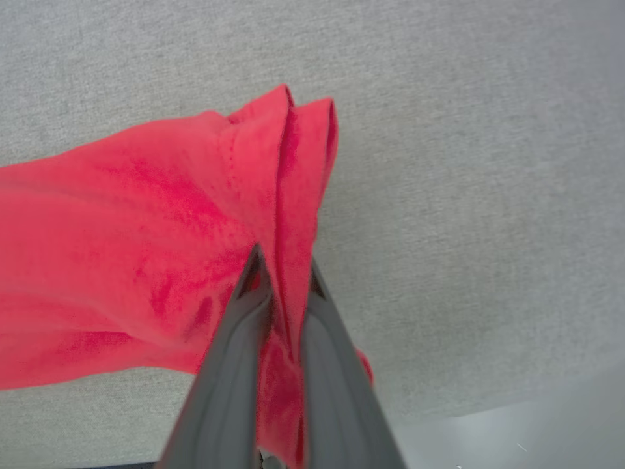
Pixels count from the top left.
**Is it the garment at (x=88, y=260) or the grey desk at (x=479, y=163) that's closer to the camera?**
garment

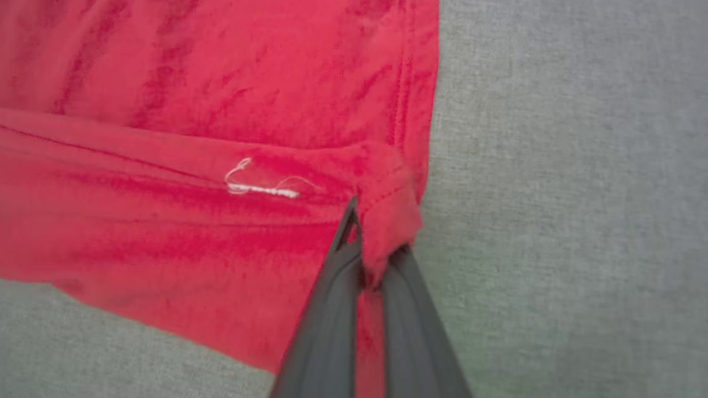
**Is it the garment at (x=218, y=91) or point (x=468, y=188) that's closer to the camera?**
point (x=468, y=188)

